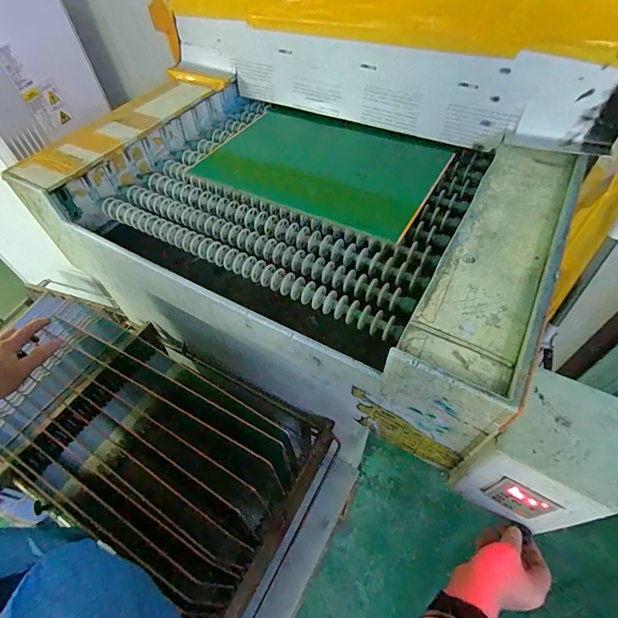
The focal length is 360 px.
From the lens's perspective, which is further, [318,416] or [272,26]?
[272,26]

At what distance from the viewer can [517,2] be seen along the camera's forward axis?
583mm

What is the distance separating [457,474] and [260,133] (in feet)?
2.97

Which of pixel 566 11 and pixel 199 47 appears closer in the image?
pixel 566 11

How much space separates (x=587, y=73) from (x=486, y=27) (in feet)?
0.60

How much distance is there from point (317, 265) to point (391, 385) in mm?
244

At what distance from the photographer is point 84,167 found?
0.72 metres

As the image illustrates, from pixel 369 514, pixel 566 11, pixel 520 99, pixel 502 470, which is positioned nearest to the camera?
pixel 502 470

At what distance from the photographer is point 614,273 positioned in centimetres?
83.1

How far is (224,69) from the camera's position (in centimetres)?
95.5

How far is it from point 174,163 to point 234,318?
0.48 m

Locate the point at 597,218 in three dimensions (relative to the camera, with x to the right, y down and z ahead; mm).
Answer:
(587, -185, 748)

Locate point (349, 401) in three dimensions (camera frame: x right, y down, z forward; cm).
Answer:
(6.5, 14.9, 58.2)

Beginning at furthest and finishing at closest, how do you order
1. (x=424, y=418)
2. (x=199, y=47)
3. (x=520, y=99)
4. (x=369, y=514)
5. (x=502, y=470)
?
(x=369, y=514), (x=199, y=47), (x=520, y=99), (x=424, y=418), (x=502, y=470)

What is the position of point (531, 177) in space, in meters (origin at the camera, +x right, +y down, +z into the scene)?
(0.384, -0.227, 0.629)

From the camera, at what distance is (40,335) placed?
61.8 cm

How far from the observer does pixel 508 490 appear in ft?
1.48

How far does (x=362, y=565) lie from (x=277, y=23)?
1.59 meters

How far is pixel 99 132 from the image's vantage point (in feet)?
2.62

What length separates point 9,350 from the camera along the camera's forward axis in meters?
0.54

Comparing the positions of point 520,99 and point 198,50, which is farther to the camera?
point 198,50

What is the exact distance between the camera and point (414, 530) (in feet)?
4.08

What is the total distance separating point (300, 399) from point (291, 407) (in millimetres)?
50
